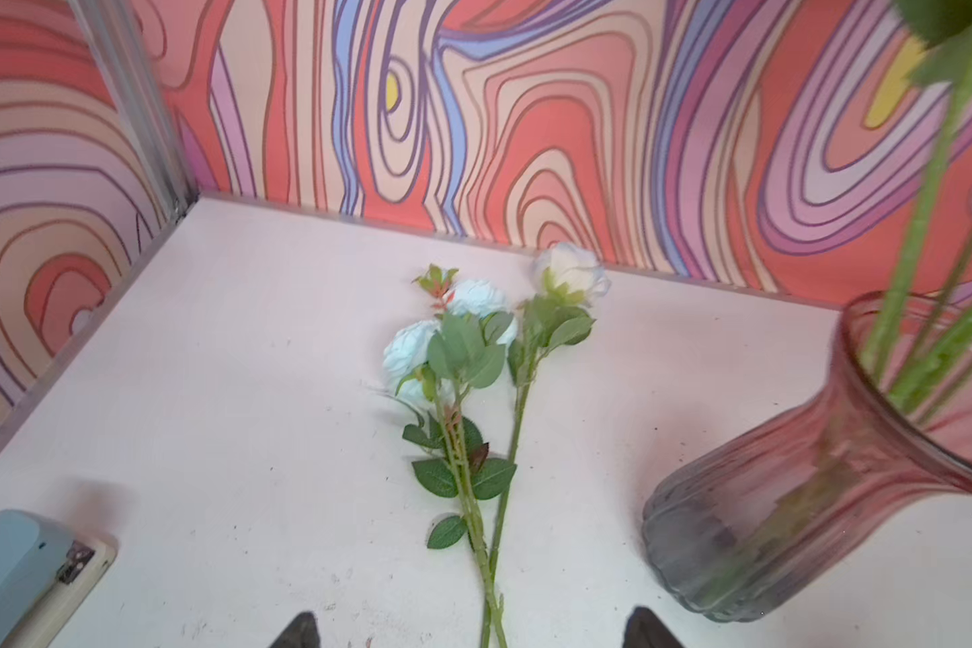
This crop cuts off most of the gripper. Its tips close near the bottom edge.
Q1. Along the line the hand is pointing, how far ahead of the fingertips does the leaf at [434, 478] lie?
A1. about 221 millimetres

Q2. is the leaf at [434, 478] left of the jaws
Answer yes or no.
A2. yes

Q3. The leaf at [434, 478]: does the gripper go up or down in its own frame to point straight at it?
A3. down

